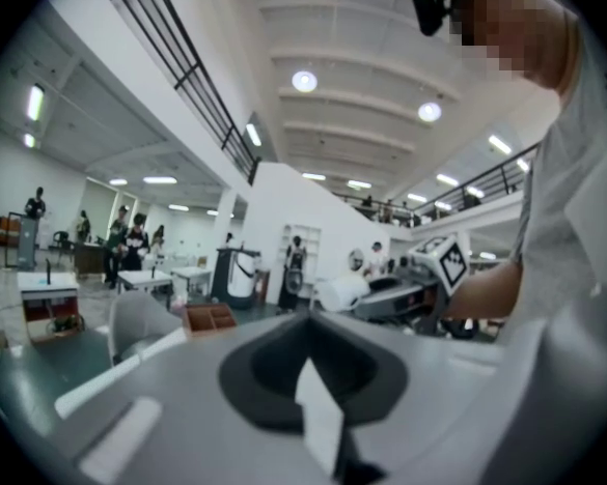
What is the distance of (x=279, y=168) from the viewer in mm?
4165

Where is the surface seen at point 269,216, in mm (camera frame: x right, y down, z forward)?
(-893, -688, 3975)

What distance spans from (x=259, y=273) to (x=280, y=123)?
5479 millimetres

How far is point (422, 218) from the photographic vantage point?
17.427 ft

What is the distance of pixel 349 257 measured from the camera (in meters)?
3.88

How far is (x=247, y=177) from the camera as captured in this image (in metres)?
4.15

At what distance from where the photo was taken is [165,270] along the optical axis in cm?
385.5

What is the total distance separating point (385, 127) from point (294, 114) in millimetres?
3522

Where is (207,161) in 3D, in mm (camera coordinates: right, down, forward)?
(-1599, -1336, 2157)

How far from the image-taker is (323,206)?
13.162 feet

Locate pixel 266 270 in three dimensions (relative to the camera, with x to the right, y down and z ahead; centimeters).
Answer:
(-85.0, 65.4, 348.0)

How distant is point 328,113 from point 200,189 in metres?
5.02

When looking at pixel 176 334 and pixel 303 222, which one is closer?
pixel 176 334

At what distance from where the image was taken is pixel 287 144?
6.46 metres

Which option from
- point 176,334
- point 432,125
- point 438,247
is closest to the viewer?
point 438,247

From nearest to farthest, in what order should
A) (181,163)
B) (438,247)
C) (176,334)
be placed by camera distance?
(438,247) < (176,334) < (181,163)

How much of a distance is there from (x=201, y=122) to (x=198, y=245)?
5.32m

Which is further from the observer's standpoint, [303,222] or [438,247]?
[303,222]

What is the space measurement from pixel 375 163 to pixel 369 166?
347mm

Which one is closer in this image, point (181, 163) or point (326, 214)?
point (181, 163)

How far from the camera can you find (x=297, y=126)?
524.5cm

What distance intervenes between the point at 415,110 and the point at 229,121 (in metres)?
5.79

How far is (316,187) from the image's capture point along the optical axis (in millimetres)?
4086
